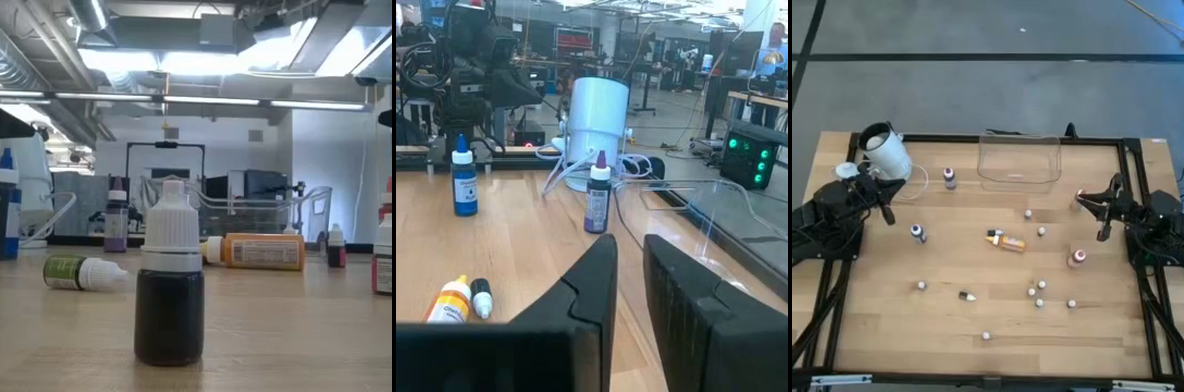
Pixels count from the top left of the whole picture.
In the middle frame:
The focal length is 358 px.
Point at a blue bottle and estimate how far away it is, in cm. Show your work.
Pixel: (462, 178)
Edges: (464, 135), (464, 215)
Size in the image = 215 - 135 = 80 px
Real size: about 11.7 cm
Distance from the camera = focal length * real size / size in the image = 358 * 11.7 / 80 = 52.4 cm
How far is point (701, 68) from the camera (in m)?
4.579
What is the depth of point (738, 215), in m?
2.742
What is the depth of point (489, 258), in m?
0.430
